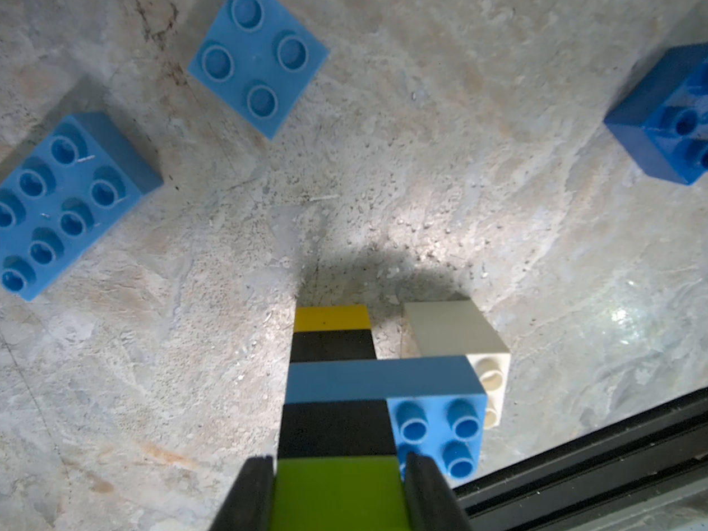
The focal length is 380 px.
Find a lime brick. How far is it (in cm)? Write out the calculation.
Position in the image: (338, 499)
Edge pixels: (270, 522), (409, 522)
Size in the image = 409 − 270 = 139 px
True size ≈ 2.6 cm
Depth = focal length × true size / size in the image = 380 × 2.6 / 139 = 7.1 cm
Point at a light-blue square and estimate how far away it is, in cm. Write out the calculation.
Position in the image: (258, 53)
Edge pixels: (221, 98), (291, 15)
Size in the image = √((291 − 221)² + (98 − 15)²) = 109 px
True size ≈ 2.9 cm
Depth = focal length × true size / size in the image = 380 × 2.9 / 109 = 10.1 cm
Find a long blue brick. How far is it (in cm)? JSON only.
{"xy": [58, 204], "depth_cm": 12.1}
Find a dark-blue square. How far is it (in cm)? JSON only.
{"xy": [686, 112], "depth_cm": 11.7}
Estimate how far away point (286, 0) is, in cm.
11.7
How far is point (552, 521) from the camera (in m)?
0.218
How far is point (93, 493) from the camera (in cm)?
19.9
